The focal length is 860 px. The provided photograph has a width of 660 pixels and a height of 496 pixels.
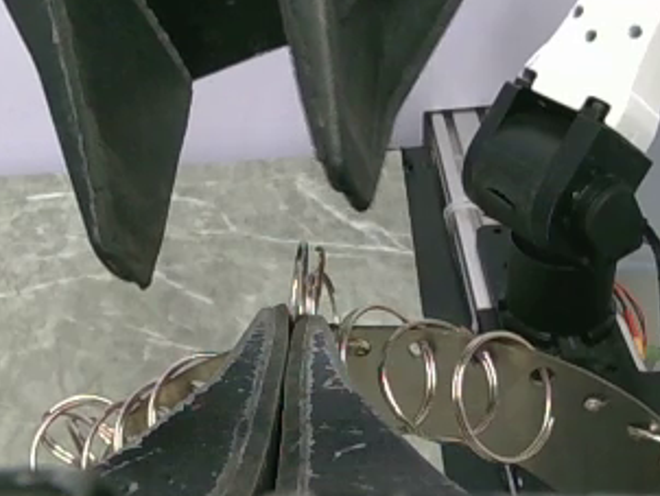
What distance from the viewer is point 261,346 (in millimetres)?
127

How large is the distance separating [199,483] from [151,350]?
473 mm

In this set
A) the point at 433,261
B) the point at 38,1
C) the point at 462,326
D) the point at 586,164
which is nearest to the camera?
the point at 38,1

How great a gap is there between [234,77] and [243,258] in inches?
7.91

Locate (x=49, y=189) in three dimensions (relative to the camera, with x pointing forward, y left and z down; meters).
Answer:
(0.711, 0.234, -0.049)

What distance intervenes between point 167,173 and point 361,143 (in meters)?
0.053

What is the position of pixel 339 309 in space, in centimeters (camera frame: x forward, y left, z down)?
(55.9, -0.7, 4.0)

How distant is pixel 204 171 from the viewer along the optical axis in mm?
717

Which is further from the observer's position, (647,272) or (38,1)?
(647,272)

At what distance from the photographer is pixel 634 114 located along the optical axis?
16.57 inches

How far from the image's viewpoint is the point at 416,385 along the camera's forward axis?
14.9 centimetres

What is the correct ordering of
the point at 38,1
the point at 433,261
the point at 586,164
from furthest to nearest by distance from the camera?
the point at 433,261 > the point at 586,164 > the point at 38,1

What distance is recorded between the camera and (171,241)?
0.635 meters

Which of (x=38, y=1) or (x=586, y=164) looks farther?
(x=586, y=164)

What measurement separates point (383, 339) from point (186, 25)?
0.100 meters

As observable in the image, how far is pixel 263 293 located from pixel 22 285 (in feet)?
0.574

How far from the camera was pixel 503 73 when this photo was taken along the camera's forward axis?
2.449 feet

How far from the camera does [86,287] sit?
1.957ft

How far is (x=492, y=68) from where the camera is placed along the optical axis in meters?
0.744

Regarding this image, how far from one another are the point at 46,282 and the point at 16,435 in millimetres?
145

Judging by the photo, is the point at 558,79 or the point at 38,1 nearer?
the point at 38,1

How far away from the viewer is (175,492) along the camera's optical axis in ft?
0.247

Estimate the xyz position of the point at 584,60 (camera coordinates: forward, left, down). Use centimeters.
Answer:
(42.8, -12.8, -9.5)
